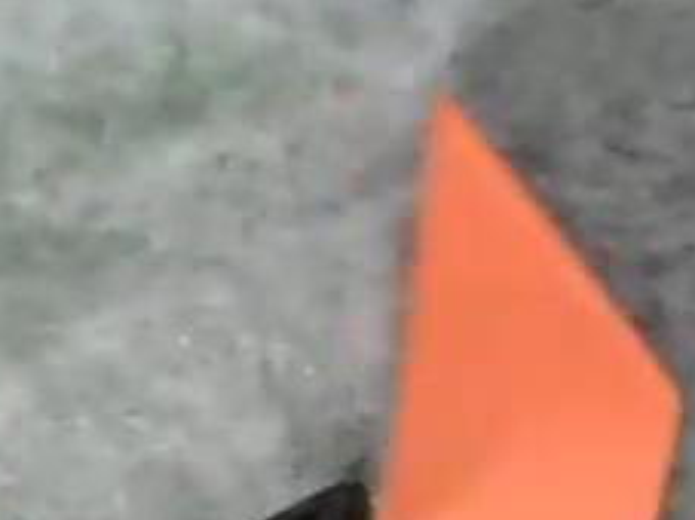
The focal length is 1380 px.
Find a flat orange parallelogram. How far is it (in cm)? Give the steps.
Pixel: (528, 487)
Edge pixels: (394, 434), (667, 471)
Apparent size = √((667 − 394)² + (471 − 434)²) = 275 px
Actual size ≈ 2.7 cm
Depth = focal length × actual size ÷ apparent size = 1380 × 2.7 ÷ 275 = 13.5 cm
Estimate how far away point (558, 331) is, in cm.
13.1
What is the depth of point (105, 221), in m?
0.130
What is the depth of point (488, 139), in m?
0.126
